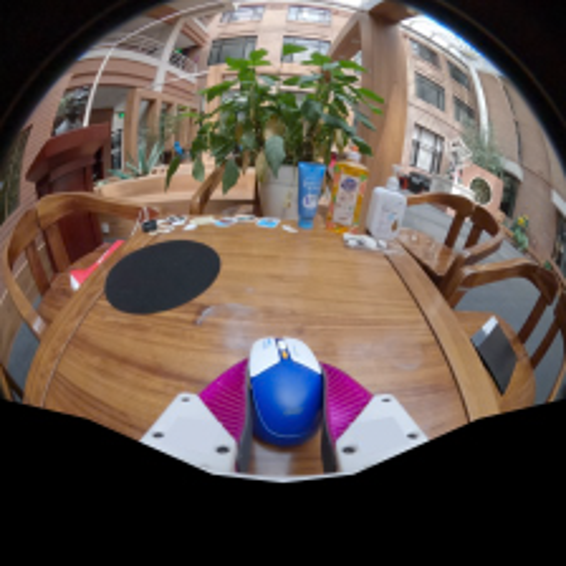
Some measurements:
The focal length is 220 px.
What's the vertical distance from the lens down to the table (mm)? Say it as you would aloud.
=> One hundred ninety-seven millimetres
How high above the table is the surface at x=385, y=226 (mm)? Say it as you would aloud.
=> Thirty-five millimetres
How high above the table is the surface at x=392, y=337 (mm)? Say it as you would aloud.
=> Zero millimetres
